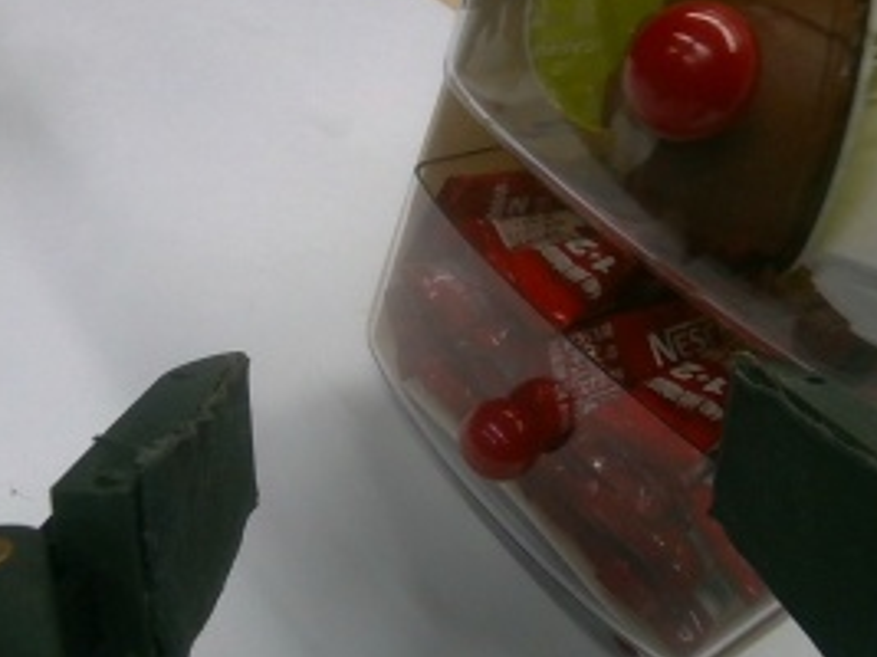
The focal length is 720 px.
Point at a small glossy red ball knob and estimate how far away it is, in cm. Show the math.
Location: (694, 50)
Edges: (689, 1), (689, 139)
Apparent span = 139 − 1 = 138 px
Physical span ≈ 1.7 cm
Distance from the camera = focal length × physical span ÷ apparent span = 720 × 1.7 ÷ 138 = 8.9 cm
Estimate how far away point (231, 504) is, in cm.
8.8
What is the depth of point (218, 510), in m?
0.084
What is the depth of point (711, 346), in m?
0.167
